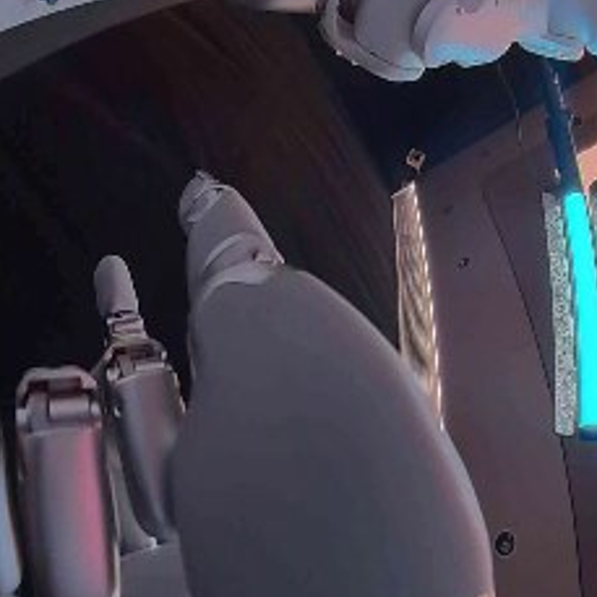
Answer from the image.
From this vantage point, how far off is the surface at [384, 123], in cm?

Looks like 292.7 cm.

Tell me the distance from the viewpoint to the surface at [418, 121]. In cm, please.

It's roughly 292.6 cm from the lens.

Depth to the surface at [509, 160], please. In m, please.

Depth: 2.457 m.

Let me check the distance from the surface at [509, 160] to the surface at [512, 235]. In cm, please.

It's about 77.8 cm.

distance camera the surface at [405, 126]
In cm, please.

I'd estimate 293.6 cm.

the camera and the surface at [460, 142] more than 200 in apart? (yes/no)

no

